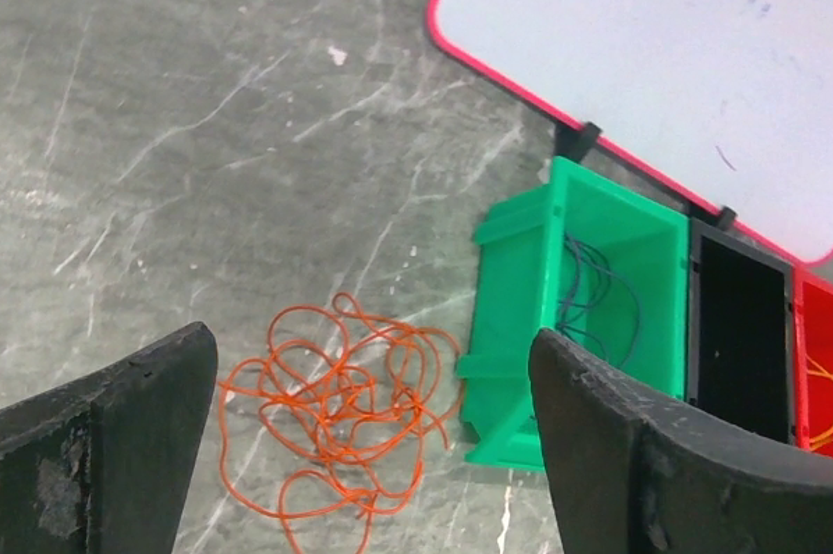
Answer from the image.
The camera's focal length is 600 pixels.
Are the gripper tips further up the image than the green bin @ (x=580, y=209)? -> no
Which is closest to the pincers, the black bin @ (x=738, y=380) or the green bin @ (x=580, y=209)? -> the green bin
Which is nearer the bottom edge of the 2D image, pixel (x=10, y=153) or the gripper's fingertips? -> the gripper's fingertips
